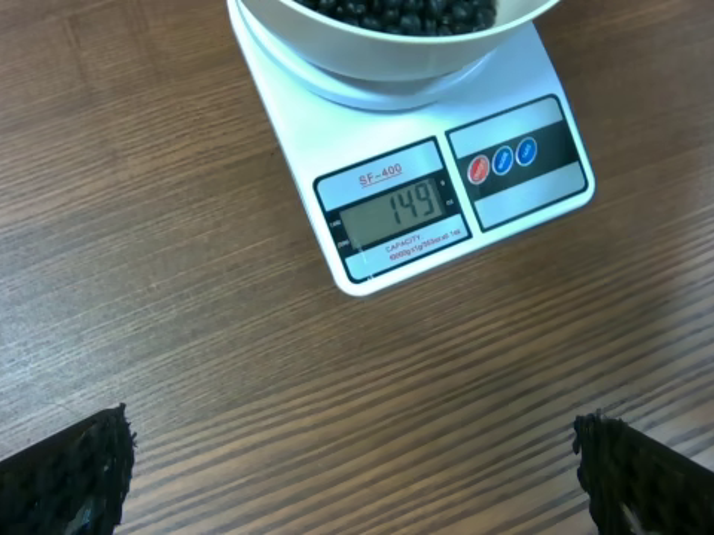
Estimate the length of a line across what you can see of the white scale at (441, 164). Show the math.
True size: about 14.9 cm
Opposite edges: (284, 153), (543, 50)
Apparent size = sqrt((543 - 284)^2 + (153 - 50)^2) = 279 px
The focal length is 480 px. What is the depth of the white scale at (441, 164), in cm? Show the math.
Depth = focal length * true size / apparent size = 480 * 14.9 / 279 = 25.6 cm
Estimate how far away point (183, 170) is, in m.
0.247
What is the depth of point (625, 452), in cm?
8.4
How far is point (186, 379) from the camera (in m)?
0.236
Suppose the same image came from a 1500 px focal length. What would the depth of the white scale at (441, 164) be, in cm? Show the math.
Depth = focal length * true size / apparent size = 1500 * 14.9 / 279 = 80.1 cm
